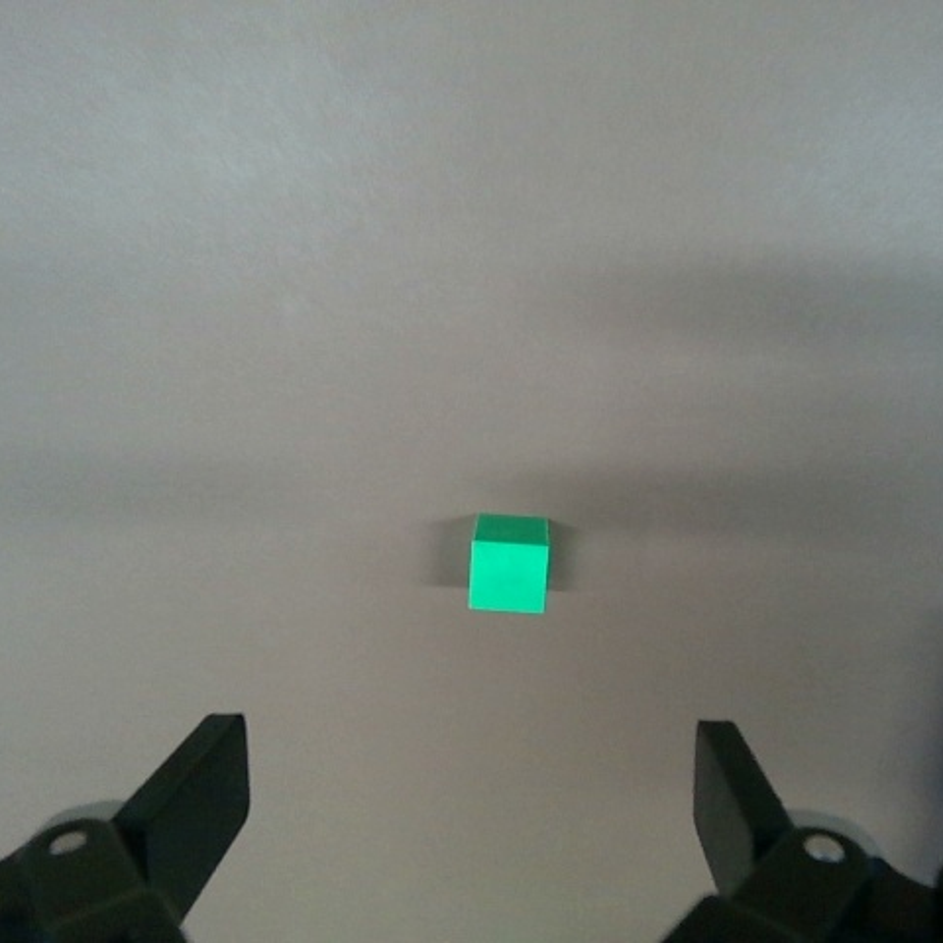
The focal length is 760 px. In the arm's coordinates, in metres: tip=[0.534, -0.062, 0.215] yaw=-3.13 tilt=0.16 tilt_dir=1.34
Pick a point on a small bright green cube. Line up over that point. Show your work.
Small bright green cube: at (507, 545)
Going straight down, the gripper lands at: (512, 521)
Gap right in the image ~ -0.002 m
Gap up in the image ~ -0.007 m
Image right, in the arm's axes = (cos(yaw), sin(yaw)) = (cos(-3.13), sin(-3.13)) = (-1.000, -0.012)
Image up, in the arm's axes = (-sin(yaw), cos(yaw)) = (0.012, -1.000)
Move = gap right * image right + gap up * image up = -0.002 * (-1.000, -0.012) + (-0.007) * (0.012, -1.000) = (0.002, 0.007) m
Goal = tip + move = (0.534, -0.062) + (0.002, 0.007) = (0.536, -0.055) m
Length of the move = sqrt(0.002**2 + 0.007**2) = 0.007 m
Lined up before the move (within 0.02 m)? 0.007 < 0.02, so yes
